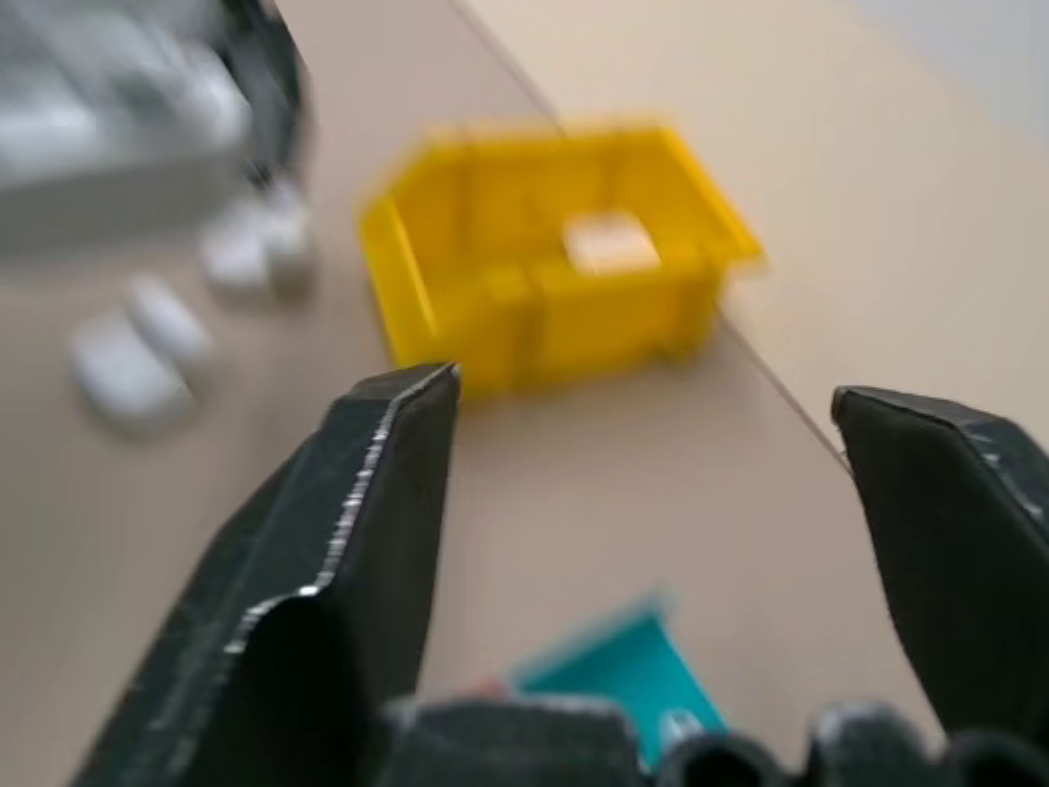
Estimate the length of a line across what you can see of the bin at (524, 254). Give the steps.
Real span ≈ 18.1 cm
Edges: (374, 285), (735, 212)
Apparent span = √((735 − 374)² + (285 − 212)²) = 368 px
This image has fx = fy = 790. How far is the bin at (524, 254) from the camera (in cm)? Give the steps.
Depth = focal length × real span / apparent span = 790 × 18.1 / 368 = 38.9 cm
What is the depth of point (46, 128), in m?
0.111
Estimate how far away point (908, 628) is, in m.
0.081
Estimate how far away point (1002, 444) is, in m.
0.071
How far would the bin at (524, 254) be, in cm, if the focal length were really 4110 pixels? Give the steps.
Depth = focal length × real span / apparent span = 4110 × 18.1 / 368 = 202.1 cm
